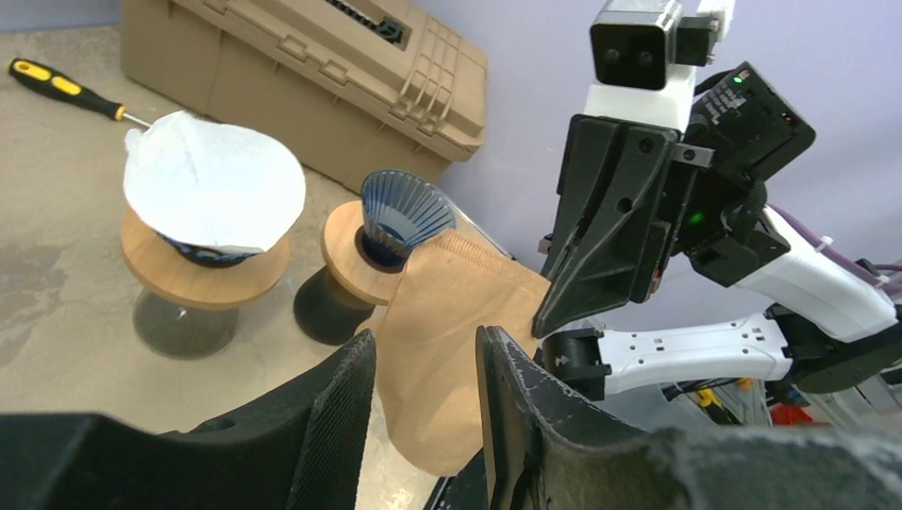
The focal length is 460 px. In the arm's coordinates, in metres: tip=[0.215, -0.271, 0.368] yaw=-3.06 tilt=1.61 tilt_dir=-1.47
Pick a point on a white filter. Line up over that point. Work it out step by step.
White filter: at (214, 186)
Where the gripper would land: below the picture
Gap right in the picture ≈ -0.105 m
Gap up in the picture ≈ 0.189 m
Picture right, in the arm's axes = (cos(yaw), sin(yaw)) = (cos(-3.06), sin(-3.06)) = (-0.997, -0.082)
Picture up, in the arm's axes = (-sin(yaw), cos(yaw)) = (0.082, -0.997)
Move = gap right * picture right + gap up * picture up = -0.105 * (-0.997, -0.082) + 0.189 * (0.082, -0.997) = (0.120, -0.180) m
Goal = tip + move = (0.215, -0.271) + (0.120, -0.180) = (0.335, -0.451) m
Distance to move = sqrt(0.120^2 + (-0.180)^2) = 0.216 m
Lined up already (within 0.02 m)? 0.216 >= 0.02, so no
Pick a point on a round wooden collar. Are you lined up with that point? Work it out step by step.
Round wooden collar: at (201, 287)
Where the gripper would land: below the picture
Gap right in the picture ≈ -0.086 m
Gap up in the picture ≈ 0.131 m
Picture right, in the arm's axes = (cos(yaw), sin(yaw)) = (cos(-3.06), sin(-3.06)) = (-0.997, -0.082)
Picture up, in the arm's axes = (-sin(yaw), cos(yaw)) = (0.082, -0.997)
Move = gap right * picture right + gap up * picture up = -0.086 * (-0.997, -0.082) + 0.131 * (0.082, -0.997) = (0.096, -0.124) m
Goal = tip + move = (0.215, -0.271) + (0.096, -0.124) = (0.311, -0.395) m
Distance to move = sqrt(0.096^2 + (-0.124)^2) = 0.157 m
Lined up (within 0.02 m)? 0.157 >= 0.02, so no
